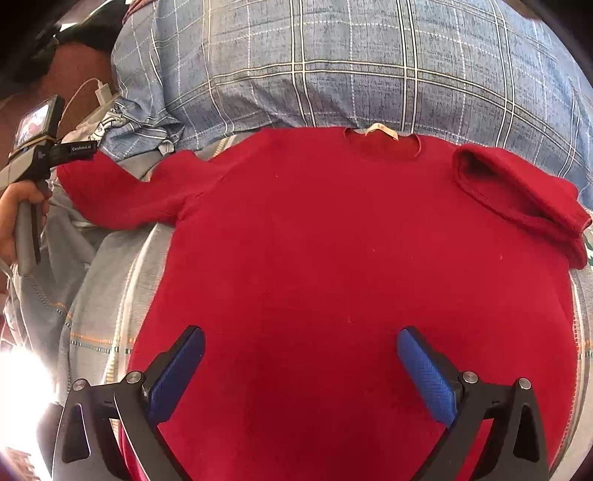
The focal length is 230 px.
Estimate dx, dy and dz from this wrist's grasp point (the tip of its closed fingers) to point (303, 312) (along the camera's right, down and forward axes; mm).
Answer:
(3, -7, 4)

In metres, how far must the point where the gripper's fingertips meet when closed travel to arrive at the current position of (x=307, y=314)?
0.009

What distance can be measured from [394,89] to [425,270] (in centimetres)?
25.1

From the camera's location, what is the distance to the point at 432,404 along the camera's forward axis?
66mm

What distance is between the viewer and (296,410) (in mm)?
104

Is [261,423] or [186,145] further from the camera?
[186,145]

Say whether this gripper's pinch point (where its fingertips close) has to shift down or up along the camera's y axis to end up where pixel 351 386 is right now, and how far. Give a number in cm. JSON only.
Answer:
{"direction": "down", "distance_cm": 2.9}

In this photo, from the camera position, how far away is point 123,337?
14.4cm

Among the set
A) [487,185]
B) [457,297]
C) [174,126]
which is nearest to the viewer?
[457,297]

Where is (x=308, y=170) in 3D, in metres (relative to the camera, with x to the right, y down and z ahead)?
(0.011, -0.089, 0.207)

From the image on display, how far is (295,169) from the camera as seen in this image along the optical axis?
0.210m

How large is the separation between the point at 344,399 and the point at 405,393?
0.110ft

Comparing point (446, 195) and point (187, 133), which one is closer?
point (446, 195)

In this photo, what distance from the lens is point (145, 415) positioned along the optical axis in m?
0.047

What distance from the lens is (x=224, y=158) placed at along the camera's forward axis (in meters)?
0.245

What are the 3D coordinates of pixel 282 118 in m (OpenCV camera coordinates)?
(-0.022, -0.218, 0.295)

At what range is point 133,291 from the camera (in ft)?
0.535

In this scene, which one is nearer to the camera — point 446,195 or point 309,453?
point 309,453

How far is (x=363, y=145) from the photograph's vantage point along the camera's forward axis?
9.08 inches

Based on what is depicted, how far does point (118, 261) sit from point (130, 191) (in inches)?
5.48

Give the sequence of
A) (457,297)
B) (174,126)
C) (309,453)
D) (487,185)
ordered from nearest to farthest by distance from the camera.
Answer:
1. (309,453)
2. (457,297)
3. (487,185)
4. (174,126)

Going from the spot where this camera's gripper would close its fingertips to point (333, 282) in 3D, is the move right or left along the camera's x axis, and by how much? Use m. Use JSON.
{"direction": "right", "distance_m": 0.021}

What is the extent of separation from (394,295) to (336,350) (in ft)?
0.158

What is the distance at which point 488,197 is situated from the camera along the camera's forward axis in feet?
0.476

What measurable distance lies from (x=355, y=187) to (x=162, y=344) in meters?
0.197

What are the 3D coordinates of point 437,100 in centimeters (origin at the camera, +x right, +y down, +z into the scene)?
(18.6, -21.5, 20.3)

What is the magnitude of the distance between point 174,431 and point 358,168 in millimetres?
264
